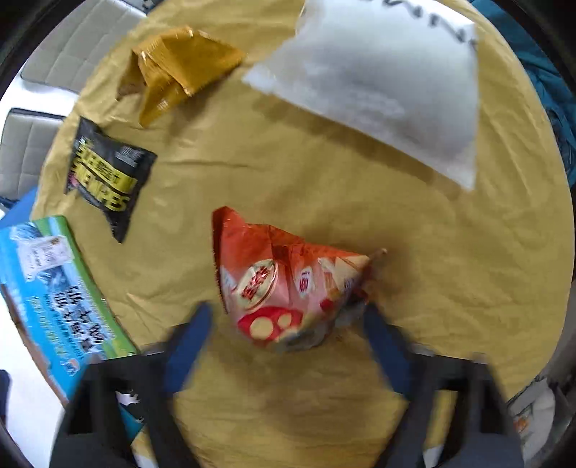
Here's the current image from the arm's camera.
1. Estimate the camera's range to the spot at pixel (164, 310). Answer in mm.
166 millimetres.
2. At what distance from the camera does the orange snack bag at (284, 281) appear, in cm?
9.5 centimetres.
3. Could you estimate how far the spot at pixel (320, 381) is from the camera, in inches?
6.3 inches.
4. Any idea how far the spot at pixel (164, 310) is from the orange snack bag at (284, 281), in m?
0.133 metres.
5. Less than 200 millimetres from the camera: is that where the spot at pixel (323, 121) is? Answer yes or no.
Yes.
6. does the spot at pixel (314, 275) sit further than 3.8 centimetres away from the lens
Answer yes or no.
Yes.
